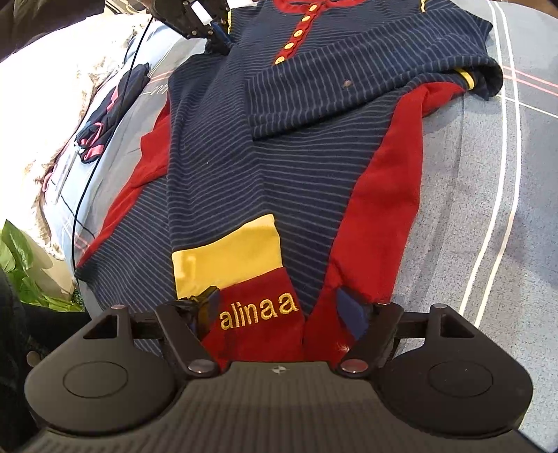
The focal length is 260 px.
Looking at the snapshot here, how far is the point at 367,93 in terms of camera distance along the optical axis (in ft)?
0.515

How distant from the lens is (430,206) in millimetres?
132

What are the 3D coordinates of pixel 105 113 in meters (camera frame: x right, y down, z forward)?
(-0.352, -0.241, 0.413)

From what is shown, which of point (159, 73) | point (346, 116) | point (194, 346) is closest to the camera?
point (194, 346)

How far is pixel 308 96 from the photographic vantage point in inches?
7.28

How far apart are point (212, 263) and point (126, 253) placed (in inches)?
5.56

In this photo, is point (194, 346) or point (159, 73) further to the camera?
point (159, 73)

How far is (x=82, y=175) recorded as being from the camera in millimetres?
422

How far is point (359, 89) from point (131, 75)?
1.703ft

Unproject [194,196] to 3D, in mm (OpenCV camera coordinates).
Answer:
(-68, -29, 210)

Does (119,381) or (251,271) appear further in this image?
(251,271)

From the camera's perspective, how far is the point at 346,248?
0.141 m

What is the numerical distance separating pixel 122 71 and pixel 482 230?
0.867 metres

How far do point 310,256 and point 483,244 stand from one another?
10.4cm

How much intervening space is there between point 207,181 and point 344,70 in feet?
0.480

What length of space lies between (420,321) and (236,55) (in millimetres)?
323

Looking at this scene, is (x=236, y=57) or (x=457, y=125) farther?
(x=236, y=57)

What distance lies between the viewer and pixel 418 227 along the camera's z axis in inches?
5.24

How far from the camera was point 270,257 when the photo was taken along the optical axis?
6.25 inches

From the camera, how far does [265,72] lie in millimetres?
217

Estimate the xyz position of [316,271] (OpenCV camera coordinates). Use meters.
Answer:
(0.024, 0.024, 0.148)

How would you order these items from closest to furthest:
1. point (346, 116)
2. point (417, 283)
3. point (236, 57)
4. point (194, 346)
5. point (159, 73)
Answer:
1. point (194, 346)
2. point (417, 283)
3. point (346, 116)
4. point (236, 57)
5. point (159, 73)

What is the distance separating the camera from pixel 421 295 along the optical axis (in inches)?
4.76
